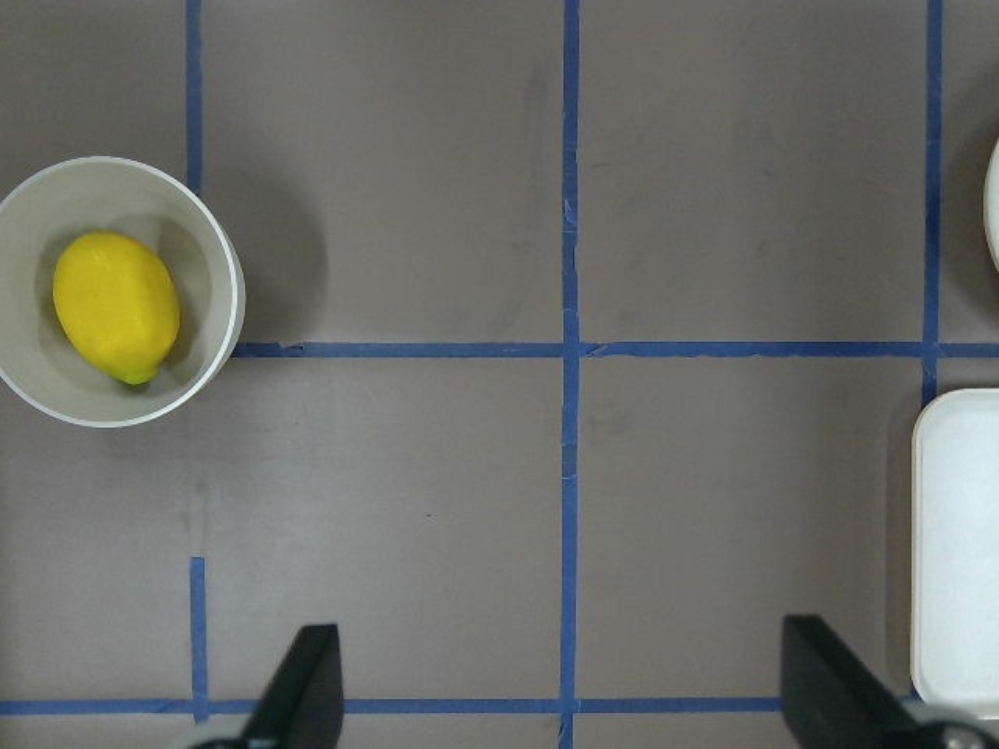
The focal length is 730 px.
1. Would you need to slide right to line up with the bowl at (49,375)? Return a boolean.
False
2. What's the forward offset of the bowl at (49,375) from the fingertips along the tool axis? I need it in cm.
27.0 cm more.
